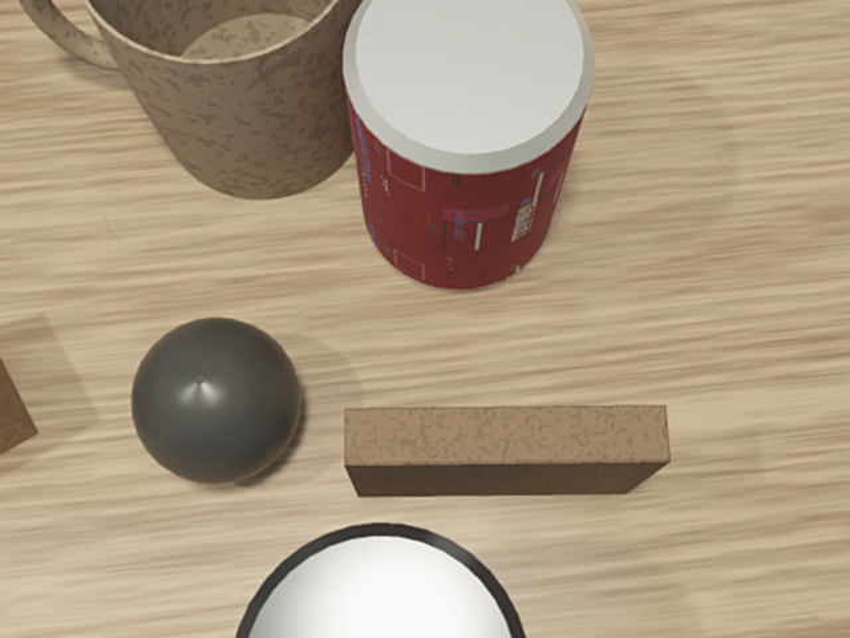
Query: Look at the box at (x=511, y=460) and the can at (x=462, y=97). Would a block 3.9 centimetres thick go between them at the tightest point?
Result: Yes
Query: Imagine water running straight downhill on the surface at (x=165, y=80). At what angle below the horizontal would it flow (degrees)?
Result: 90
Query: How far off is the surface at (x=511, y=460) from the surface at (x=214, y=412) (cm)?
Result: 9.5
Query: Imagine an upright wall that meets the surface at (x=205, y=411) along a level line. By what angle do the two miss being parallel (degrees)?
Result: 68
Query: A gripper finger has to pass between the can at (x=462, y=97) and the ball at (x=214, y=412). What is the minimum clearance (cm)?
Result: 5.4
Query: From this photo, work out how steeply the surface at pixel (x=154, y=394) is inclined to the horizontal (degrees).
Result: 34
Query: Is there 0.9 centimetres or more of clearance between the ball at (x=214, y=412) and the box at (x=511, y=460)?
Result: Yes
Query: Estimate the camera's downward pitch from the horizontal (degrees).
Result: 73
